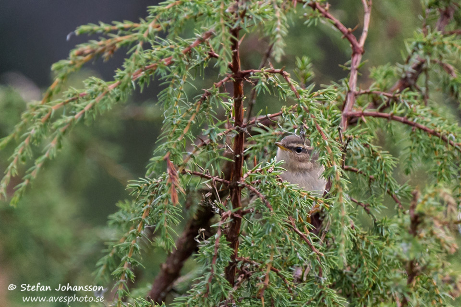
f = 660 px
The bird at (301, 164) has a width of 37 mm.
